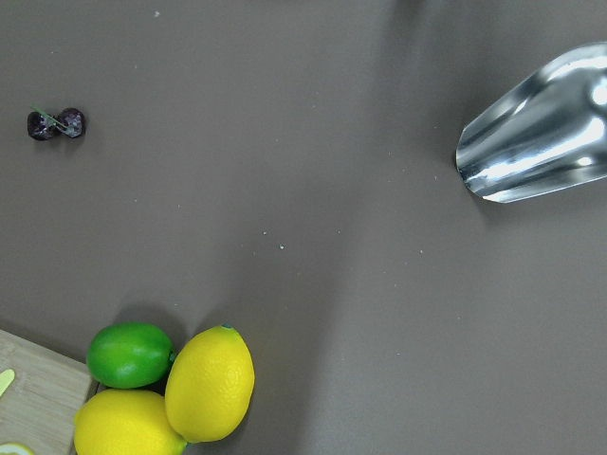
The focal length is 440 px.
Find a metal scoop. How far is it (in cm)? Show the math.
Position in the image: (538, 142)
Opposite edges: (525, 80), (554, 191)
Size in the image = √((554 - 525)² + (191 - 80)²) = 115 px
True size ≈ 8.9 cm
Depth = focal length · true size / size in the image = 440 · 8.9 / 115 = 34.1 cm
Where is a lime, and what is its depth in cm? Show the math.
Position in the image: (131, 354)
Opposite edges: (86, 355), (174, 355)
Size in the image = 174 - 86 = 88 px
True size ≈ 6.7 cm
Depth = focal length · true size / size in the image = 440 · 6.7 / 88 = 33.5 cm
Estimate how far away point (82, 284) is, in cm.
40.3
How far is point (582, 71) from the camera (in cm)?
33.2
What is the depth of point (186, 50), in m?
0.40
